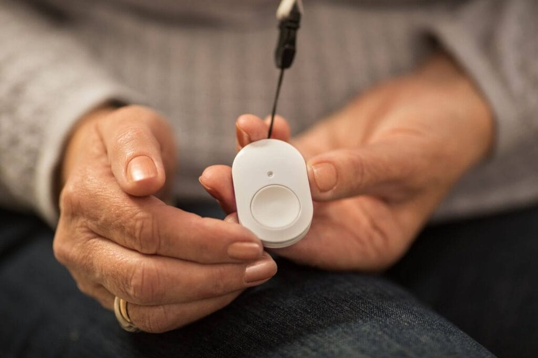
The distance from the gold ring seen at (x=124, y=315) to the white emergency pendant seen at (x=272, y=192) is 7.9 centimetres.
Looking through the camera, the gold ring seen at (x=124, y=315) is about 29.3 centimetres away.
The distance from the camera to the white emergency pendant seen at (x=272, y=192) is 28.3 centimetres.
Going straight from the spot at pixel (x=94, y=190) to the spot at pixel (x=285, y=107) covers 15.4 centimetres.
Of the spot at pixel (x=395, y=18) and the spot at pixel (x=94, y=190), nearest the camera position is the spot at pixel (x=94, y=190).
The direct distance between the spot at pixel (x=395, y=18) and the spot at pixel (x=501, y=136) works out to 9.9 centimetres.
